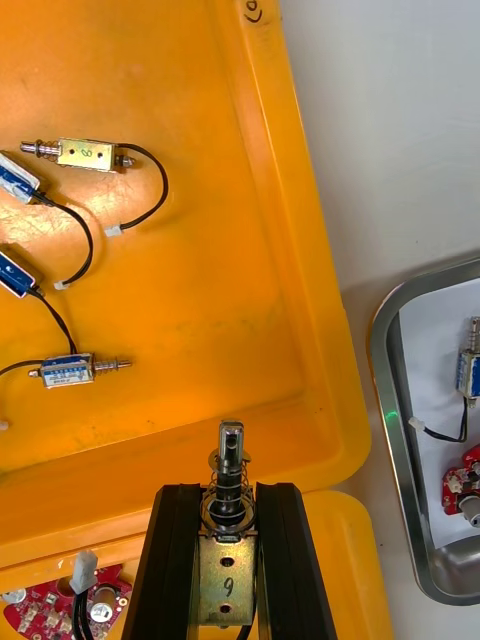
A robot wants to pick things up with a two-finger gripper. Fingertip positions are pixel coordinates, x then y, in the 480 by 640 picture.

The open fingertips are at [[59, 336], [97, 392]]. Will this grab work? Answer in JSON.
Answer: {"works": true}

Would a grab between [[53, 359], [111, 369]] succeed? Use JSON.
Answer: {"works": false, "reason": "too_narrow"}

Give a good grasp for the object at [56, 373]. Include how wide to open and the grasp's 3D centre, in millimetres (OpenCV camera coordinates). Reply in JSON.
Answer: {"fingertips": [[77, 337], [88, 391]], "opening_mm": 37, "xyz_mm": [-94, 35, 250]}

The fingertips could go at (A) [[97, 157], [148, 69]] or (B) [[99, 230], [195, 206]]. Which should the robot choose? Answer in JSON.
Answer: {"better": "B", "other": "finger_hits_object"}

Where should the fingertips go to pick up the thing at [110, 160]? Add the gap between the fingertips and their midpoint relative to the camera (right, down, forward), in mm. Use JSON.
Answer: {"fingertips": [[81, 196], [140, 119]], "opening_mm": 54, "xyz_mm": [-67, -84, 217]}

